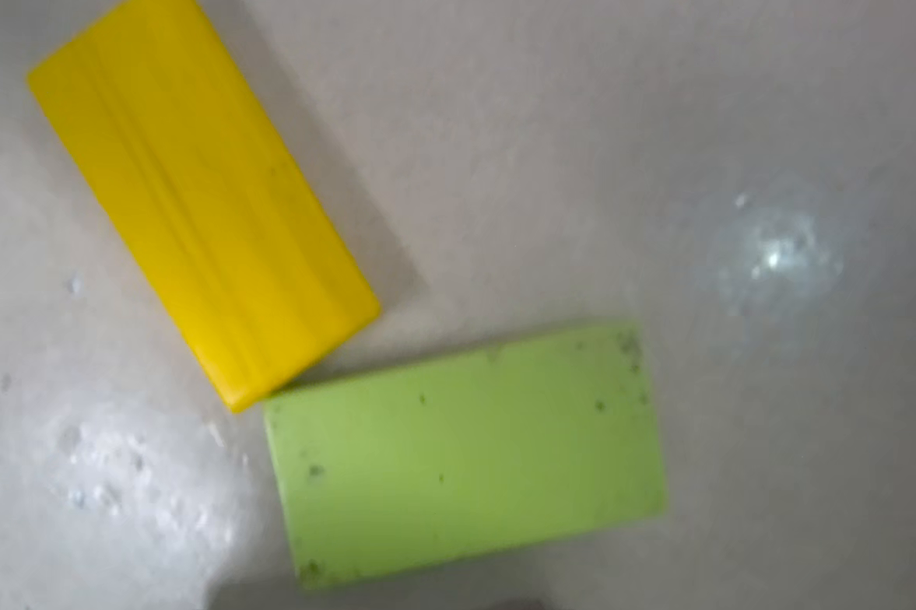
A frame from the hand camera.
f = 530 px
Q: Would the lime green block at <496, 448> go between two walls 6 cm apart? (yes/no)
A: Yes.
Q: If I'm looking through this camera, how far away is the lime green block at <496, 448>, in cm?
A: 8.3 cm.
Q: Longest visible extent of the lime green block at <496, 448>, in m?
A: 0.060 m.
